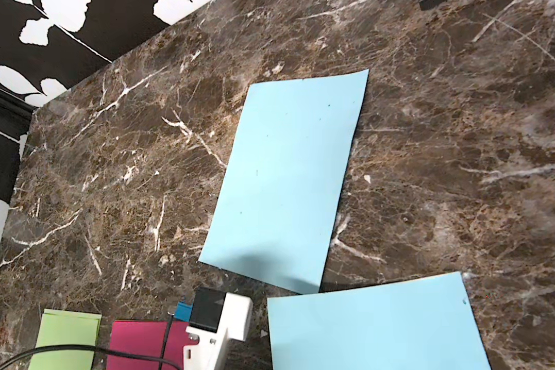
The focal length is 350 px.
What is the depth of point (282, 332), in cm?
31.0
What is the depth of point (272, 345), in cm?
31.1
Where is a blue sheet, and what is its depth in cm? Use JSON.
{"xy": [284, 175], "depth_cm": 36.2}
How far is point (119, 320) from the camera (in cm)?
43.5
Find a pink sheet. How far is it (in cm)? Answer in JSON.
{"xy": [136, 337], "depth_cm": 41.0}
